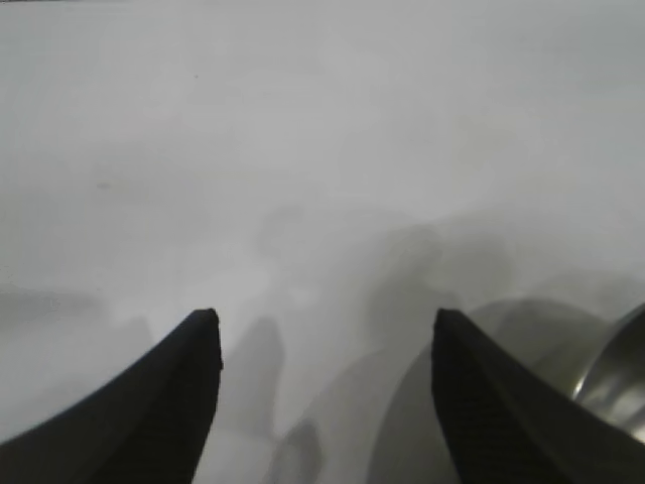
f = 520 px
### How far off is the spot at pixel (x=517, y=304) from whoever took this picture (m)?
The depth is 0.302 metres.

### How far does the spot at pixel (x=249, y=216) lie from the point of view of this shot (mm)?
Depth: 255 millimetres.

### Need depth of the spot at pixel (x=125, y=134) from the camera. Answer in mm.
243 millimetres or so.

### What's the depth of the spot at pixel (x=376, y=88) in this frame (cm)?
The spot at pixel (x=376, y=88) sits about 31.1 centimetres away.

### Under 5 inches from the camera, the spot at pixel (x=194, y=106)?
No

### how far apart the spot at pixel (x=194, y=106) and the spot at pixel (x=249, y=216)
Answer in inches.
I get 2.5 inches.

